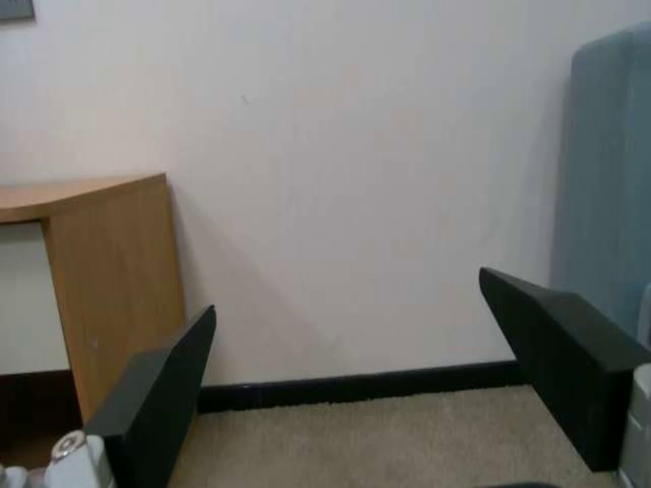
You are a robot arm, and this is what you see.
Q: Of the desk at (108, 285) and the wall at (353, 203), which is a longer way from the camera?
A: wall
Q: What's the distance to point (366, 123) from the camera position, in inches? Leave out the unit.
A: 26.7
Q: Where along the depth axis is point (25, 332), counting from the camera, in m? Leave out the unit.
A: 0.406
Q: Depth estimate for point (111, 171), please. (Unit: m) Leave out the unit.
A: 0.685
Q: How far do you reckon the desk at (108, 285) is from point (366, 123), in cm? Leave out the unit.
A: 50.6
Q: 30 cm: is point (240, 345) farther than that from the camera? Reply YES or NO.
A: YES
